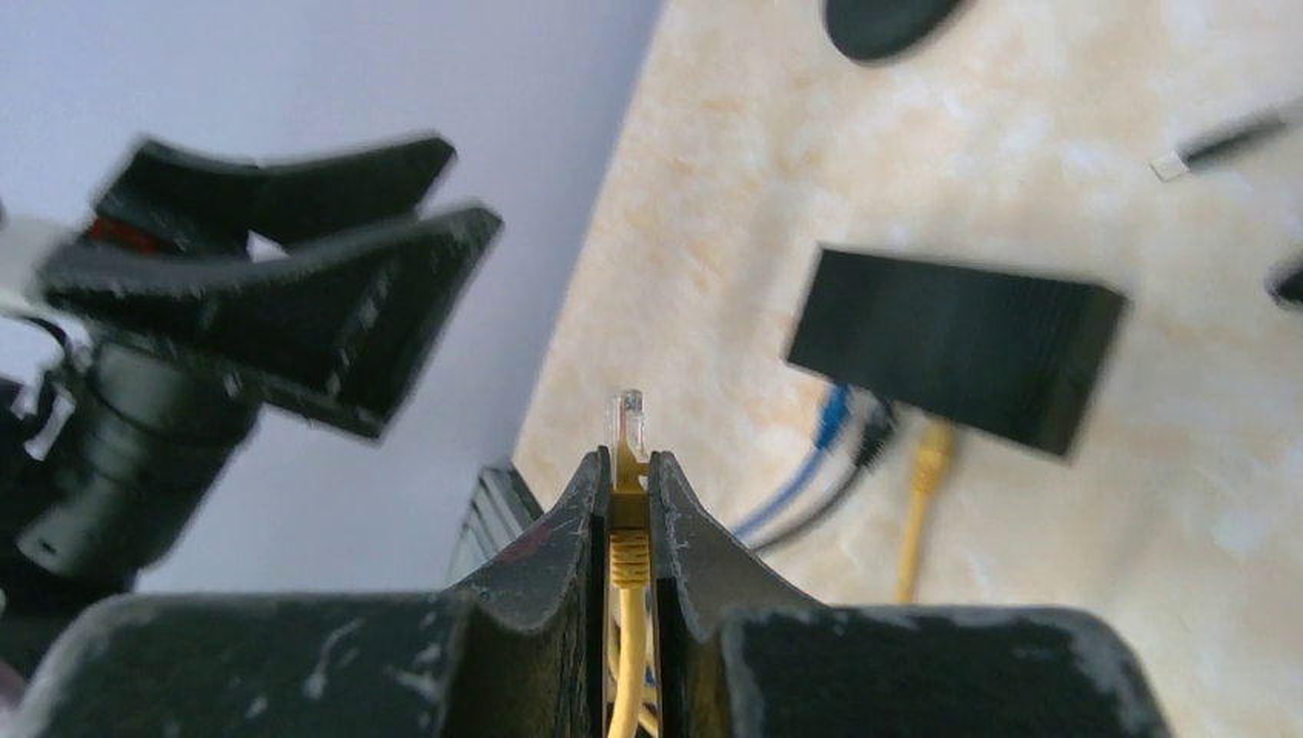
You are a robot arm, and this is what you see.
Q1. The switch near x=954, y=346 — how wide is it in reality?
A1. 6.2 cm

Q2. I'd like the real length of the switch near x=954, y=346, please.
A2. 13.6 cm

